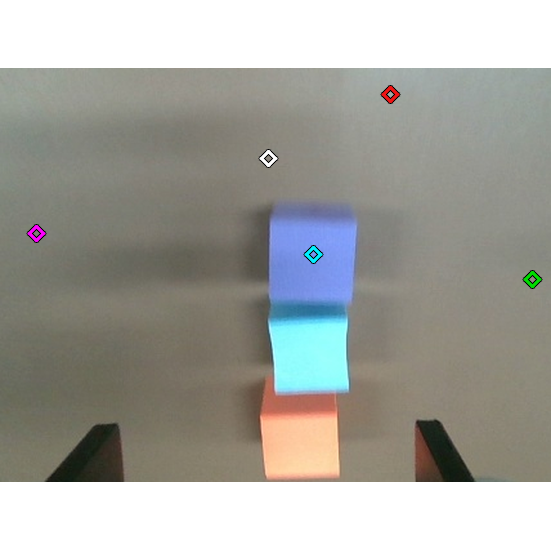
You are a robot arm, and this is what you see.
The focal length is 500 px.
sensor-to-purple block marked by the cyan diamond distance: 352 millimetres.
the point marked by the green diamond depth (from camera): 410 millimetres.
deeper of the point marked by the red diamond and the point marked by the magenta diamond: The point marked by the magenta diamond.
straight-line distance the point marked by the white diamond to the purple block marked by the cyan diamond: 90 millimetres.
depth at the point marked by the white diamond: 388 millimetres.
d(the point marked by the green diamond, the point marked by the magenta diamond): 418 millimetres.
